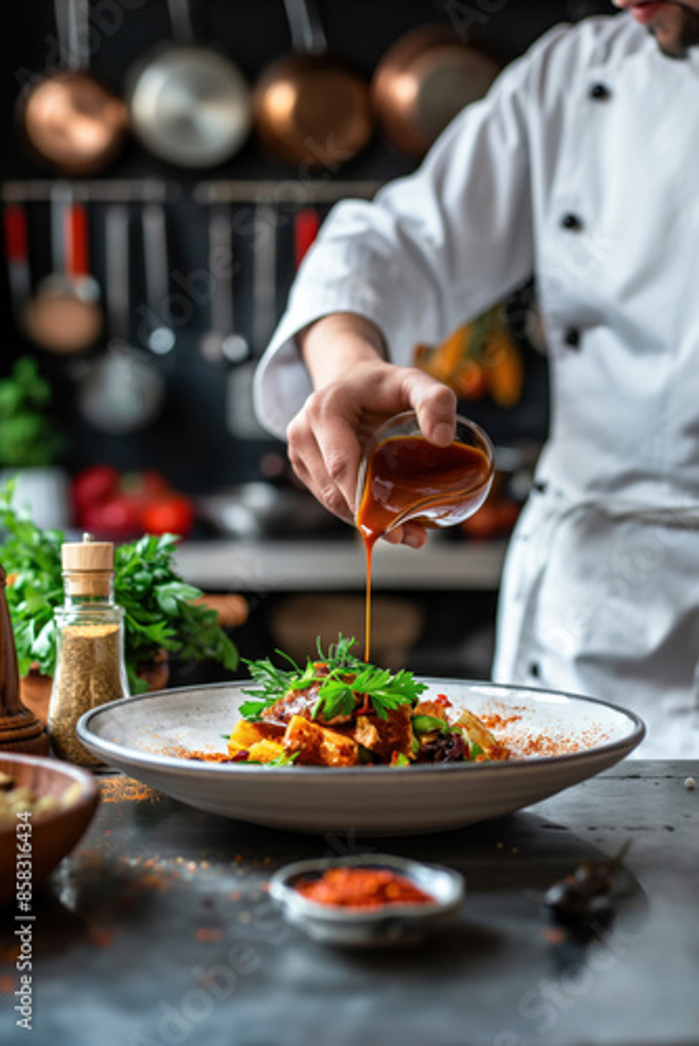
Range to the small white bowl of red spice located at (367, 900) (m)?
0.805 metres.

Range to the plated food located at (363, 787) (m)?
0.866 metres.

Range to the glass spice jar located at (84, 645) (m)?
1.081 metres.

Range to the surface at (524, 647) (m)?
1.493 metres.

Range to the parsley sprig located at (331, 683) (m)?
1.001 metres.

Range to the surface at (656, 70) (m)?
1.455 metres.

